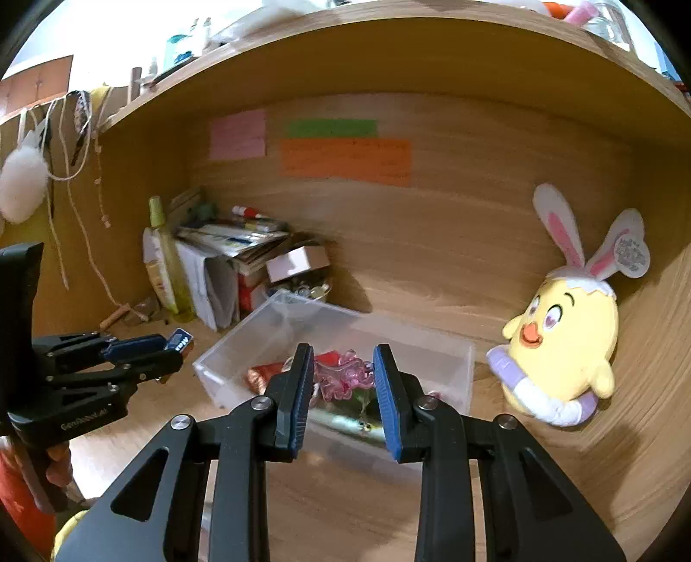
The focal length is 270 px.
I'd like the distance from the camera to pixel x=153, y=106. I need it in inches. From where the picture was taken, pixel x=153, y=106 is about 8.2in away.
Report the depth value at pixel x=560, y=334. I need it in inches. The range from the camera to pixel x=560, y=334 is 7.7in.
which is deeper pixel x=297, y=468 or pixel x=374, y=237 Comparing pixel x=374, y=237 and pixel x=297, y=468, the more distant object is pixel x=374, y=237.
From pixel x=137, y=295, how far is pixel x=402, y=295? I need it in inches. The vector from pixel x=137, y=295 to pixel x=402, y=295 has a length of 20.5in.
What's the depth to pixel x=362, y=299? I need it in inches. Pixel x=362, y=299 is at a depth of 17.5in.
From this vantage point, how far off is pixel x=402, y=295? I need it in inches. The depth of pixel x=402, y=295 is 16.1in.
